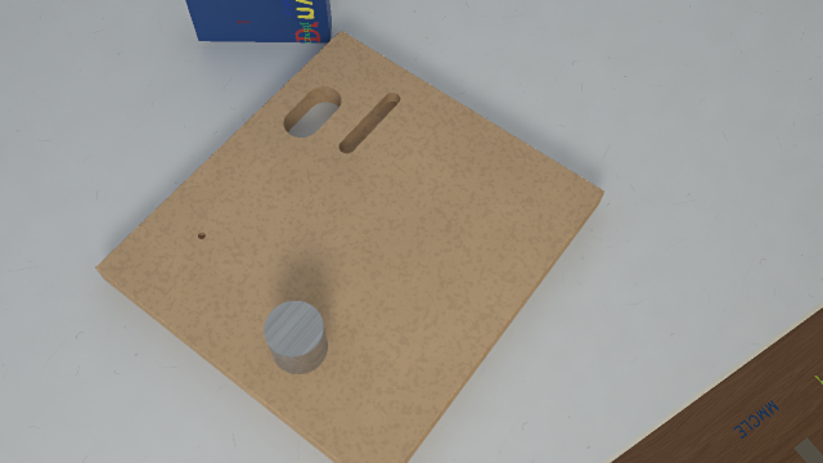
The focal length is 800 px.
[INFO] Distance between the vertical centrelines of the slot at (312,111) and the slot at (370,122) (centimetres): 4
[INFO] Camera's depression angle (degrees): 63
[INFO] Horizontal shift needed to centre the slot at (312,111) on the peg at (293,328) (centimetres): 15
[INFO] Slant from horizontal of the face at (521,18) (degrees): 0
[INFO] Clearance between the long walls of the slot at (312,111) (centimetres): 2
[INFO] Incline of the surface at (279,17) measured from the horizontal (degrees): 90
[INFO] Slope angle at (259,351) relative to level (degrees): 0
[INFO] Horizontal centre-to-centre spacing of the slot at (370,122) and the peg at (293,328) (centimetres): 15
